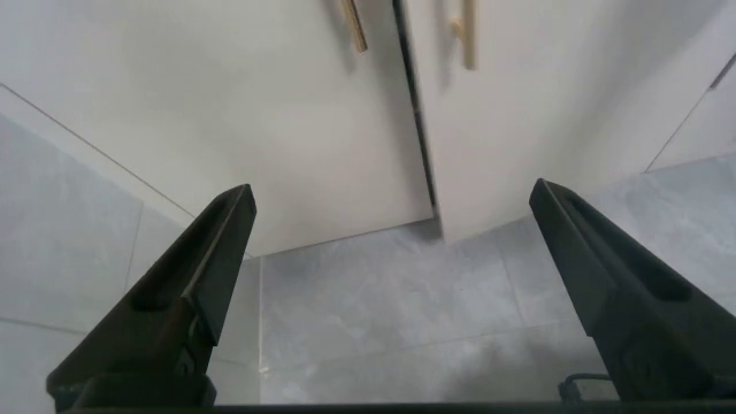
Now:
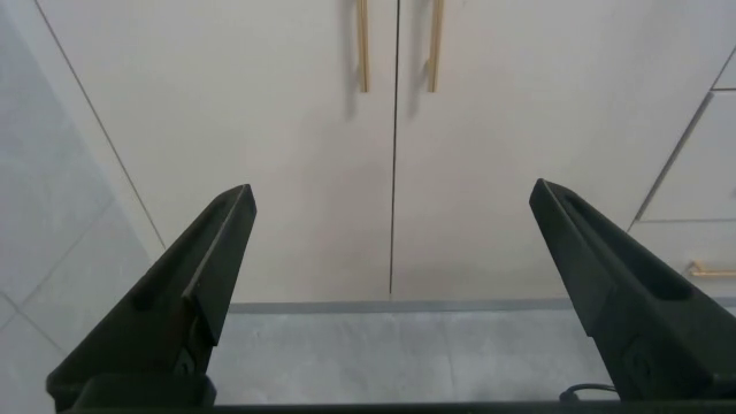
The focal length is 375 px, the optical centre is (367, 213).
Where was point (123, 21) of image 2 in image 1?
[71, 38]
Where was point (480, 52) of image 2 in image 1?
out of view
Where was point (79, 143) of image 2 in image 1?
[90, 162]
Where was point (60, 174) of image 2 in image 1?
[88, 202]
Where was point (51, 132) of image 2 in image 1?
[60, 167]
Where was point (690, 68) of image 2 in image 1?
out of view
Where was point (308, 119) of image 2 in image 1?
[307, 83]
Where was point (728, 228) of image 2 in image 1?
out of view
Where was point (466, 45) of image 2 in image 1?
out of view
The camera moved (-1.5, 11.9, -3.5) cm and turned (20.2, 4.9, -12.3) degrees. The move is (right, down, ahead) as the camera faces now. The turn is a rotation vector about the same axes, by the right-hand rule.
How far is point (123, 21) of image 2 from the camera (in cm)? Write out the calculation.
In image 1: (71, 38)
Lens distortion: small
Corrected for the turn = (71, 38) rotated by (-20.2, -4.9, 12.3) degrees = (85, 118)
Disparity in y = 118 − 21 = 97 px
Pixels from centre = 118 − 213 = -95 px
Depth = (focal length × move down − pixels from centre × move ahead) / disparity = (375 × 11.9 − (-95) × (-3.5)) / 97 = (4462.5 − 332.5) / 97 = 4130 / 97 = 42.6 cm
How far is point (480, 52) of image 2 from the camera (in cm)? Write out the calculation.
In image 1: out of view, so can't triangulate
Depth by eye ≈ 45.2 cm
